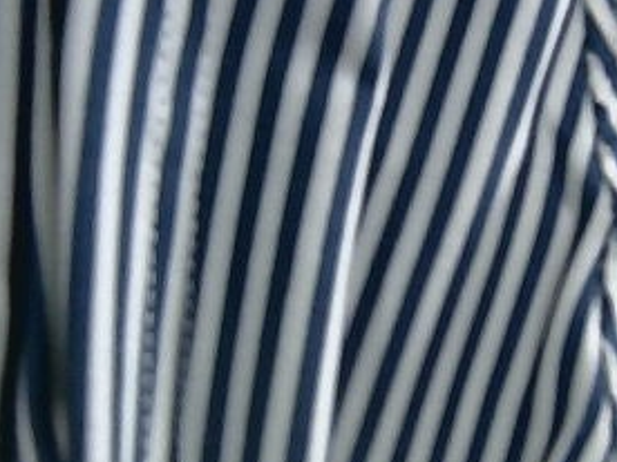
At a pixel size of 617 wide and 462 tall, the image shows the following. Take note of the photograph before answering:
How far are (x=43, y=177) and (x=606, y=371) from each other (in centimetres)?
8.3

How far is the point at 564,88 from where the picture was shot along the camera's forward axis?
156 mm

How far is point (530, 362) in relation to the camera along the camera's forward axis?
151 mm

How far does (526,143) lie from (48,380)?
76 mm

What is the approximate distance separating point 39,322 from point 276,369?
0.03 meters

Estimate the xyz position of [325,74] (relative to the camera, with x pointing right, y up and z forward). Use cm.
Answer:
(0.2, 2.2, 14.6)

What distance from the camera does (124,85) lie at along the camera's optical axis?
0.14m

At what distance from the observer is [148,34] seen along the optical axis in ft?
0.47

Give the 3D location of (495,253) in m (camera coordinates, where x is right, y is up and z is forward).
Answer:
(0.028, -0.003, 0.152)

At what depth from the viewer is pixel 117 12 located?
0.14 m

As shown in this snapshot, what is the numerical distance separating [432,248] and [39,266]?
54 millimetres

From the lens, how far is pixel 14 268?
13.9 cm

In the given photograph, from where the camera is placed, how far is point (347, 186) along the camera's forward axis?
5.73 inches

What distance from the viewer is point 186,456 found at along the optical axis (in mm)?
141

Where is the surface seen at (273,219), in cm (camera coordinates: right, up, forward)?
(-0.5, 0.1, 14.4)

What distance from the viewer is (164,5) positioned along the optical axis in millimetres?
144

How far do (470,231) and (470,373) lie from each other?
0.02 meters

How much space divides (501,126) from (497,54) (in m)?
0.01
